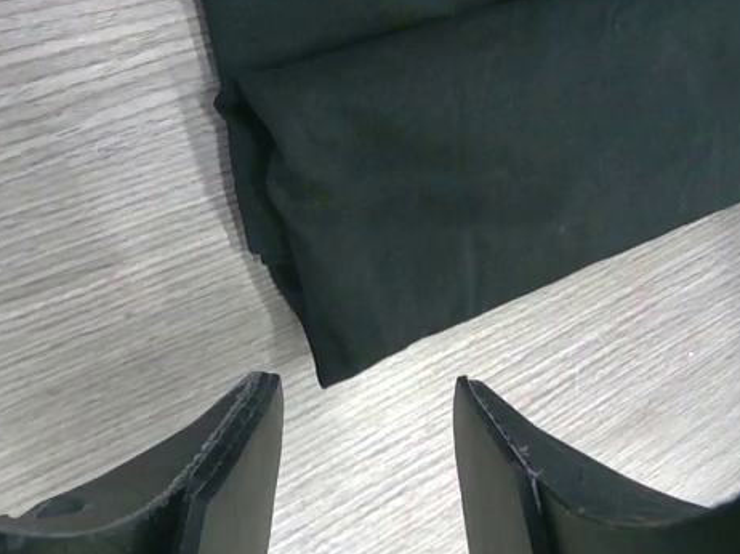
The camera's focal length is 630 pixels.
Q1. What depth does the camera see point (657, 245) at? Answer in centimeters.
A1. approx. 26.4 cm

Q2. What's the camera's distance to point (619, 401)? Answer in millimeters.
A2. approx. 260 mm

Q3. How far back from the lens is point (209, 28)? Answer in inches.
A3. approx. 7.0 in

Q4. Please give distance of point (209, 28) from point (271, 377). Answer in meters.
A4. approx. 0.100 m

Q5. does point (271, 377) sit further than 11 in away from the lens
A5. no

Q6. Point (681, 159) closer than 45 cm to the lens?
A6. yes

